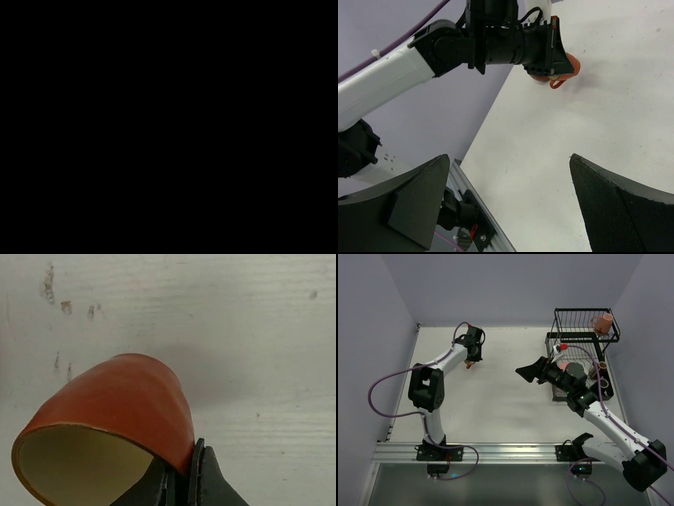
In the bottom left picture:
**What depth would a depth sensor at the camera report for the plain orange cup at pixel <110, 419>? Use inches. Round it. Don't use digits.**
five inches

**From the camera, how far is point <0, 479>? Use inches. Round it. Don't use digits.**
ten inches

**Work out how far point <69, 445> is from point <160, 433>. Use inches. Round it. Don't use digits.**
two inches

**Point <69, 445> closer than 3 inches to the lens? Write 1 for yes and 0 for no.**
0

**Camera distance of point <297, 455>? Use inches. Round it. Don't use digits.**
eight inches

